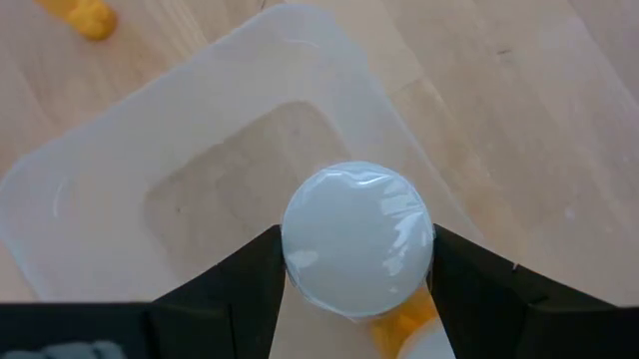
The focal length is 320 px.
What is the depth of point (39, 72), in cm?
16.9
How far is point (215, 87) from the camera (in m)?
0.170
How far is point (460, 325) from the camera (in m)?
0.080
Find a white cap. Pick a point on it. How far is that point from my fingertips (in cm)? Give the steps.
Where the fingertips would meet: pixel (352, 236), depth ≈ 10.9 cm
White cap: pixel (356, 240), depth ≈ 8.8 cm
Forward = object depth - fingertip depth = 8.8 - 10.9 = -2.1 cm
Right of the fingertips ≈ -0.1 cm
Down from the fingertips ≈ -0.2 cm
Total distance = √(forward² + right² + down²) = √((-2.1)² + (-0.1)² + (-0.2)²) = 2.1 cm
